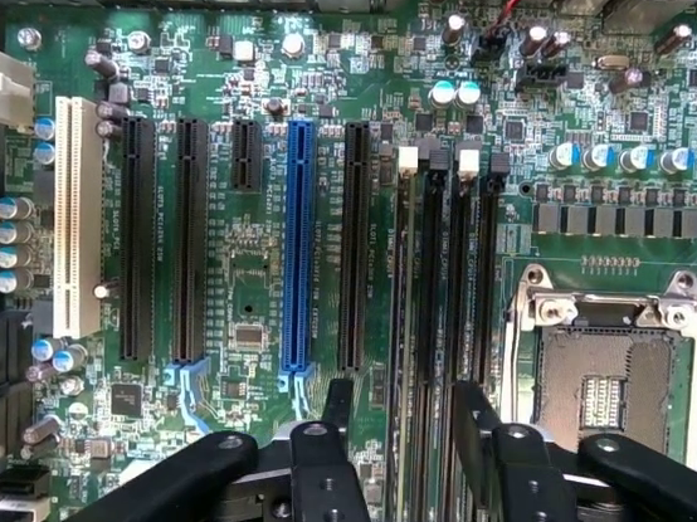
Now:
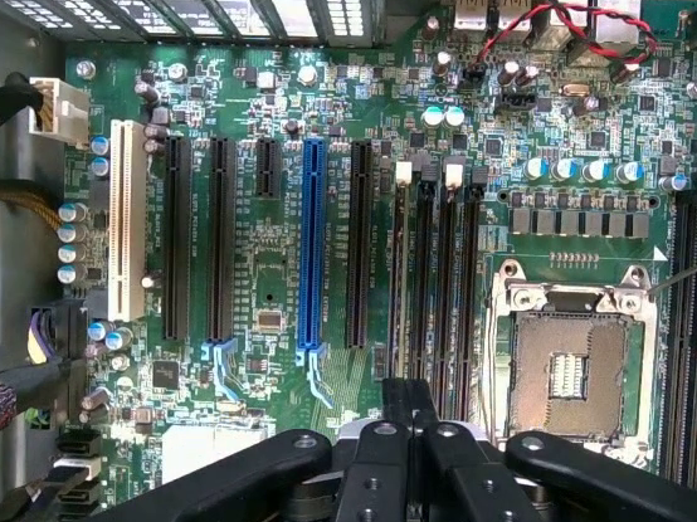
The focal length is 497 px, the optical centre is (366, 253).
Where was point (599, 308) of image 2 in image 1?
[640, 322]
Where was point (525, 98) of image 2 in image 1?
[553, 71]
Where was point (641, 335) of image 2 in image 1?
[689, 353]
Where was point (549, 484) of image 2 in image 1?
on the gripper
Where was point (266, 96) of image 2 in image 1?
[244, 70]
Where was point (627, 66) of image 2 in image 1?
[677, 31]
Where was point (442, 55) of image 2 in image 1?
[454, 20]
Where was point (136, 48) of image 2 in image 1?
[90, 13]
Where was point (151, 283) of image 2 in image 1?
[106, 293]
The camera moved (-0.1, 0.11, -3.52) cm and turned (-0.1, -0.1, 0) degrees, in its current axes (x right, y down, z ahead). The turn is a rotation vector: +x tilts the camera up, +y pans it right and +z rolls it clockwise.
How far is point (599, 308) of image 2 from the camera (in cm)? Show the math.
In image 1: (640, 322)
Lens distortion: small
Corrected for the turn = (640, 322) rotated by (0.1, 0.1, 0) degrees = (641, 321)
Disparity in x = 641 - 599 = 42 px
Pixels from centre = 641 - 366 = 275 px
Depth = (focal length * move right - pixels from centre * move ahead) / disparity = (497 * (-0.1) - 275 * (-3.52)) / 42 = (-49.7 - (-968)) / 42 = 918.3 / 42 = 21.9 cm
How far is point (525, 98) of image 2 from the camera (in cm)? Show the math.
In image 1: (553, 71)
Lens distortion: small
Corrected for the turn = (553, 71) rotated by (0.1, 0.1, 0) degrees = (554, 70)
Disparity in x = 554 - 525 = 29 px
Pixels from centre = 554 - 366 = 188 px
Depth = (focal length * move right - pixels from centre * move ahead) / disparity = (497 * (-0.1) - 188 * (-3.52)) / 29 = (-49.7 - (-661.76)) / 29 = 612.06 / 29 = 21.1 cm
